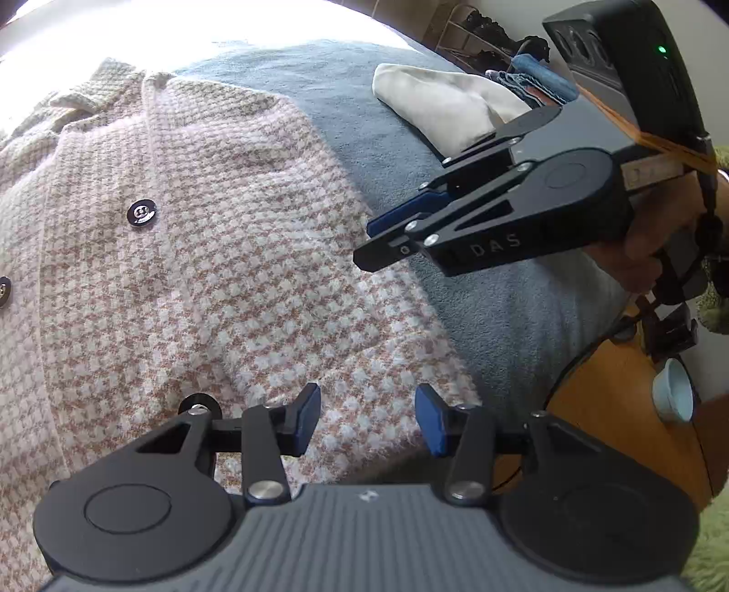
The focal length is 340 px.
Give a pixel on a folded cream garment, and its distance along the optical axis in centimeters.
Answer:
[447,105], 35.9 centimeters

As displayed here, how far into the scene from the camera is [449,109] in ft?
1.167

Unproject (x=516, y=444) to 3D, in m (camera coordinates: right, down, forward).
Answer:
(0.044, 0.037, 0.087)

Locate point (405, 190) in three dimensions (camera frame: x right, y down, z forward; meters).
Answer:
(0.042, -0.127, 0.329)

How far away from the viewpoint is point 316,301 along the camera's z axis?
0.728 feet

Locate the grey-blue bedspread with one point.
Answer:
(492, 310)

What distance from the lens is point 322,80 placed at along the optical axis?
0.421 m

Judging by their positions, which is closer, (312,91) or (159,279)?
(159,279)

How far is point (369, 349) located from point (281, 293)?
0.067 m

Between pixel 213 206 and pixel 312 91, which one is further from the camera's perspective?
pixel 312 91

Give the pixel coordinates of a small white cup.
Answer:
[674, 391]

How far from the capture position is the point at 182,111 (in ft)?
0.961

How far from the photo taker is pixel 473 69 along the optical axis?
1.249 m

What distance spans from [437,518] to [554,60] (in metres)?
1.803

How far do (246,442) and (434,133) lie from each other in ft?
1.299

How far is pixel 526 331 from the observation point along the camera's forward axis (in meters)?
0.291

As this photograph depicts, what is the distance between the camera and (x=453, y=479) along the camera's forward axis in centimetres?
6.4

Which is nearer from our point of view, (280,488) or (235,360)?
(280,488)

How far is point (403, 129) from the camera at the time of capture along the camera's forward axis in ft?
1.298

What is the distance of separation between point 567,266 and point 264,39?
2.123 ft
